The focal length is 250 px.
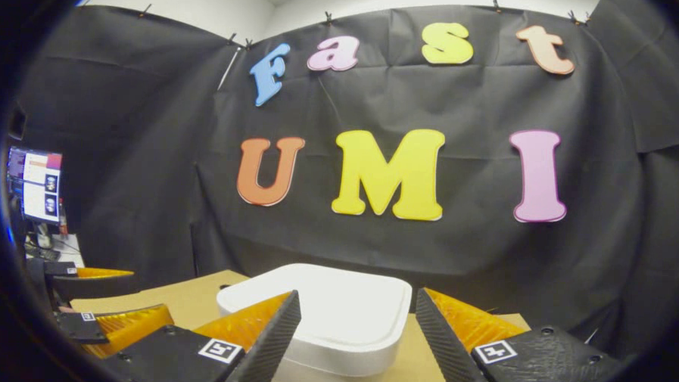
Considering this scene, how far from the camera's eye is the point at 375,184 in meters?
0.725

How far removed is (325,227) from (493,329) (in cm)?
72.3

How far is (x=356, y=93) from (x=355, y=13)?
62.3cm

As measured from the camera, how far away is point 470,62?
0.617 meters

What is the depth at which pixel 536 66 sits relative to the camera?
0.480 metres

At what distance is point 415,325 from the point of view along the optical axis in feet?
1.865

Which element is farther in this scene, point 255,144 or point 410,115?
point 255,144

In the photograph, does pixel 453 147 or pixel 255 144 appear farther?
pixel 255 144

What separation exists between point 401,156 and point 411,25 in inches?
26.12

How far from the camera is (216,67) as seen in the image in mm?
1061

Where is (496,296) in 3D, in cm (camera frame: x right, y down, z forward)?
(45.1, 35.8, 52.6)

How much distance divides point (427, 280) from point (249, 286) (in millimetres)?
525

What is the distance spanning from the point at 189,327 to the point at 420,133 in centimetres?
93.5

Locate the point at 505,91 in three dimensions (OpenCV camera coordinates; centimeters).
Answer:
(51.4, -35.8, 55.9)

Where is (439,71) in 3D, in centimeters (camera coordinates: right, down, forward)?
(32.8, -46.2, 66.5)

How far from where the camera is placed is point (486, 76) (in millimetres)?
591

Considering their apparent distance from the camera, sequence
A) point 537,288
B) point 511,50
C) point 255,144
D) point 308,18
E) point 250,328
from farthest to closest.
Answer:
point 308,18
point 255,144
point 511,50
point 537,288
point 250,328

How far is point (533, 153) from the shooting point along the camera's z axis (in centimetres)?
49.9

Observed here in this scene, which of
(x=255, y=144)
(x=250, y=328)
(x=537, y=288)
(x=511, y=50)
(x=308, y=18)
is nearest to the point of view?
(x=250, y=328)

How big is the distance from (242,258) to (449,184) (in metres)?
0.842

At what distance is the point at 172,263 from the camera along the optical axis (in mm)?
893

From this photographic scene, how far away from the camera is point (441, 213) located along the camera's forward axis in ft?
2.069

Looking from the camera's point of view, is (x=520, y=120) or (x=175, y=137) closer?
(x=520, y=120)
